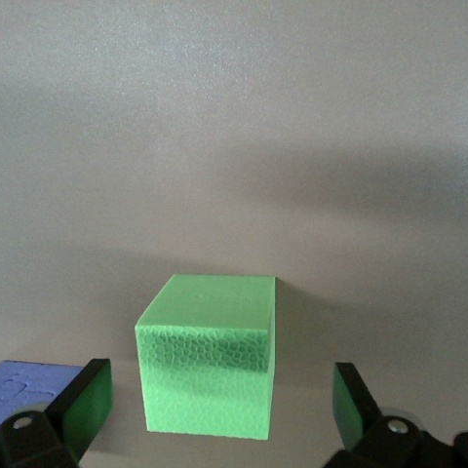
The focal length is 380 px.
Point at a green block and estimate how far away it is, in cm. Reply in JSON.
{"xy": [206, 331], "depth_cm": 16.4}
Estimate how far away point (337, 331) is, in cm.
22.3
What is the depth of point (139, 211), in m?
0.213
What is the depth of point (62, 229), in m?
0.222
